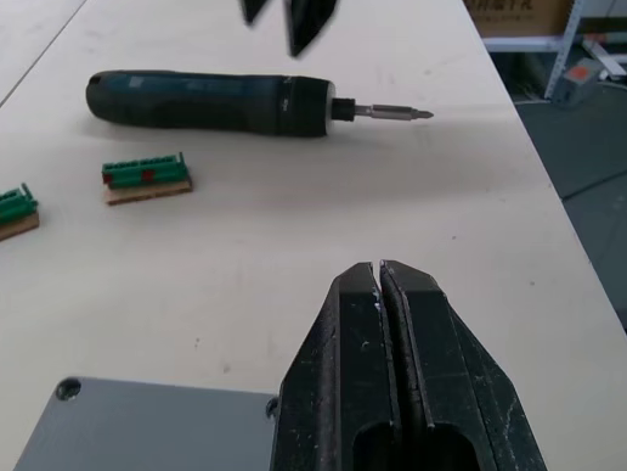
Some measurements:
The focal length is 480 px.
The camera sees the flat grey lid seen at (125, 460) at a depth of 13.5 cm.
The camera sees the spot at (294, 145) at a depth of 32.7 cm.
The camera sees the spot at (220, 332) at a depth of 22.6 cm.
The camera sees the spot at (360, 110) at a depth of 32.5 cm.
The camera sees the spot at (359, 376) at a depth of 6.2 cm.
